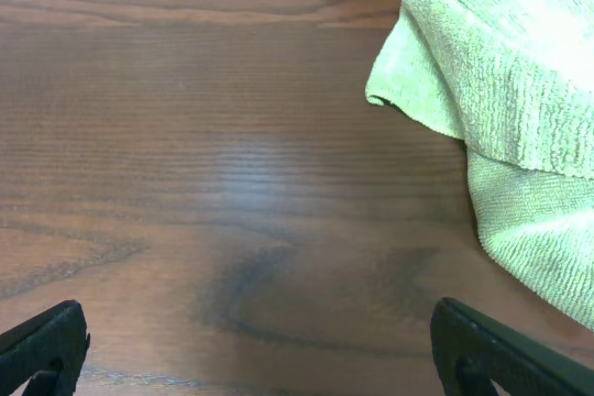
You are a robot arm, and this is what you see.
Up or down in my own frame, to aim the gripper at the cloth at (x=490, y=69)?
Go up.
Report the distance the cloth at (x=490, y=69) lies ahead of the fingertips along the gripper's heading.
Around 11.7 cm forward.
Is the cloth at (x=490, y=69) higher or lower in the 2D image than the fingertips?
The cloth at (x=490, y=69) is higher in the 2D image.
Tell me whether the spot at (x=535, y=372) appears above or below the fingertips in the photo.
In the photo, the spot at (x=535, y=372) is below the fingertips.
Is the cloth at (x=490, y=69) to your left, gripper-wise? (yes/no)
no
